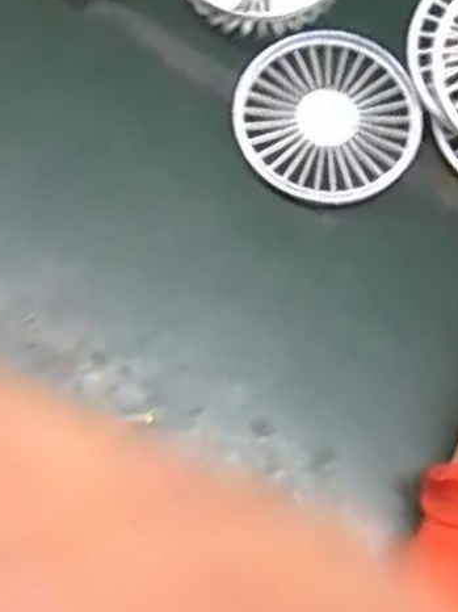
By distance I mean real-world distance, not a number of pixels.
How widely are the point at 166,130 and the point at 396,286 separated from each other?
0.135 metres

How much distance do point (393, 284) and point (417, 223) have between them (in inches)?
1.25

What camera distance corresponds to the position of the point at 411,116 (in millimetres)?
415

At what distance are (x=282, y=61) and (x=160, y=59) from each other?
0.198 feet

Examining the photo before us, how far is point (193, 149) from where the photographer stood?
413 millimetres

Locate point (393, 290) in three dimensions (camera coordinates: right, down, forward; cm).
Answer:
(8.0, -0.8, 42.3)

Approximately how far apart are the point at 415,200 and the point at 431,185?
0.033 feet

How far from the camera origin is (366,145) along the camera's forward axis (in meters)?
0.417

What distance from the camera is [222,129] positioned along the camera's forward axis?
0.417 meters

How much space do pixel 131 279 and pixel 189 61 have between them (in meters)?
0.116

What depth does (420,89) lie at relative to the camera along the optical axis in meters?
0.409

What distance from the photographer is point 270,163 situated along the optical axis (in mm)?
413

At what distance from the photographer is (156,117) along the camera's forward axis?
0.416 meters

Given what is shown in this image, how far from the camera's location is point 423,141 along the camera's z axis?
1.352 ft

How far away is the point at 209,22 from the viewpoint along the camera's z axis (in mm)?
440

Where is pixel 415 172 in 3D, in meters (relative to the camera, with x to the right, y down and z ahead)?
(0.089, -0.064, 0.412)

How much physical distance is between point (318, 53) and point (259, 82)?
0.035 m

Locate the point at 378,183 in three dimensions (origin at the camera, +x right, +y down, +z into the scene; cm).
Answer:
(7.0, -5.8, 40.5)
